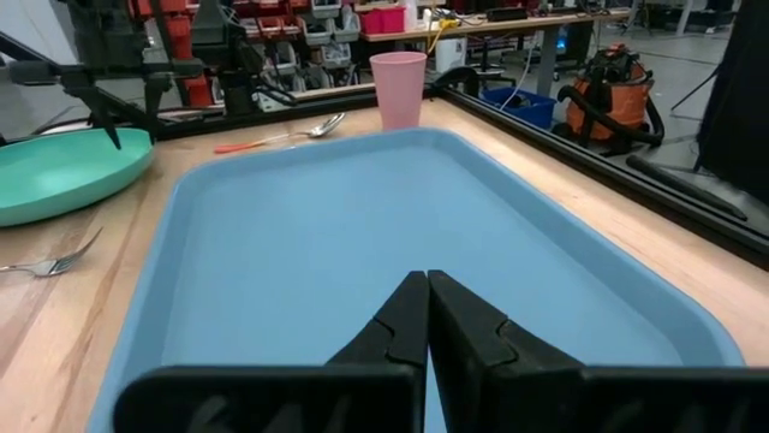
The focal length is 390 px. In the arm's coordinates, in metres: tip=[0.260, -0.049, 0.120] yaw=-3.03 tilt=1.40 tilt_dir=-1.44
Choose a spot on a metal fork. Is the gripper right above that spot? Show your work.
Metal fork: pixel (52, 266)
Spot straight below the gripper: below the image
Error right in the image ≈ -0.329 m
Error up in the image ≈ 0.197 m
Image right, in the arm's axes = (cos(yaw), sin(yaw)) = (cos(-3.03), sin(-3.03)) = (-0.994, -0.111)
Image up, in the arm's axes = (-sin(yaw), cos(yaw)) = (0.111, -0.994)
Move = error right × image right + error up × image up = -0.329 × (-0.994, -0.111) + 0.197 × (0.111, -0.994) = (0.349, -0.159) m
Target = tip + move = (0.260, -0.049) + (0.349, -0.159) = (0.609, -0.208) m
Length of the move = √(0.349² + (-0.159)²) = 0.384 m
Lined up (within 0.02 m)? 0.384 ≥ 0.02, so no
